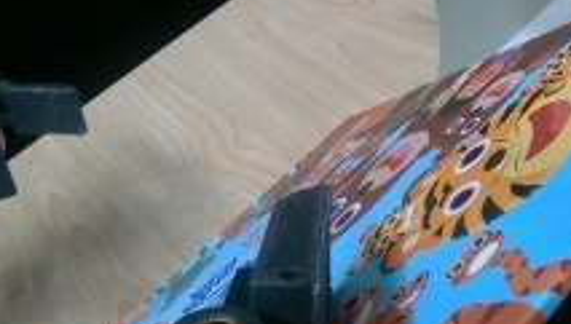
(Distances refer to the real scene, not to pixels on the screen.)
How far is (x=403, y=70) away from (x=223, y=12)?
0.777 feet

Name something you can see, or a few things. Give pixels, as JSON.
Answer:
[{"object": "cover", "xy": [524, 162]}]

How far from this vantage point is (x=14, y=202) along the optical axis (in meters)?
0.47

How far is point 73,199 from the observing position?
440 millimetres

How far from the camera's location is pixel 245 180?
14.69 inches

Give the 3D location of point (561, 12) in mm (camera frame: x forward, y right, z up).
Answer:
(354, 171, 93)

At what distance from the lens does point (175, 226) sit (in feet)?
1.21

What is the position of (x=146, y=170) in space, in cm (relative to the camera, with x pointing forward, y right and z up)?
(42.9, -9.8, -0.7)

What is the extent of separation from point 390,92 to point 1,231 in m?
0.30

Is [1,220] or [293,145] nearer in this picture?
[293,145]

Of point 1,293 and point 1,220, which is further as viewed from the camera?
point 1,220

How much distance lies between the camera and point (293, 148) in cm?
37.3

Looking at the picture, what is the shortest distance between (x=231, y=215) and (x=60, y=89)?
0.379ft

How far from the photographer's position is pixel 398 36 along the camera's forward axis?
41.5 cm

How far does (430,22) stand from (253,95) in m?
0.14

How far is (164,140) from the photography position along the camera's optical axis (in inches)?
17.51

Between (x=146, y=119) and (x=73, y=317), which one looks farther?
(x=146, y=119)

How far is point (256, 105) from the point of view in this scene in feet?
1.40
